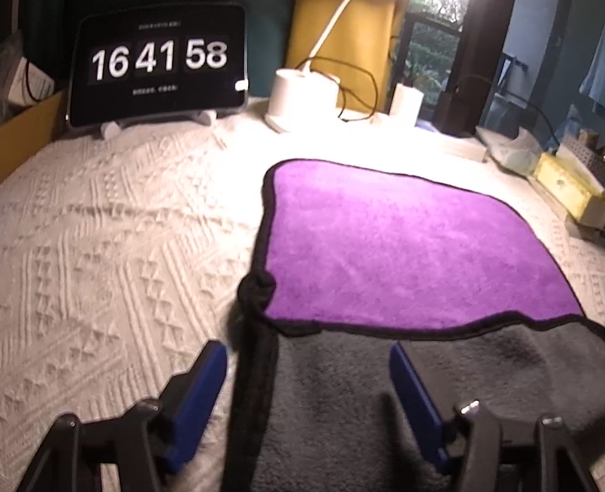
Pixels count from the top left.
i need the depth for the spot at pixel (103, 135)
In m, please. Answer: 0.302 m
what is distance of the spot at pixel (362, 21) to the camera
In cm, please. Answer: 33.4 cm
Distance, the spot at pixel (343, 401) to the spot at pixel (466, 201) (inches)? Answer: 10.8 in
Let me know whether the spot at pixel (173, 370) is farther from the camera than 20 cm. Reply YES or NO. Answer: NO
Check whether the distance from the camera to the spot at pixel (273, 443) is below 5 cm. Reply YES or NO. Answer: NO
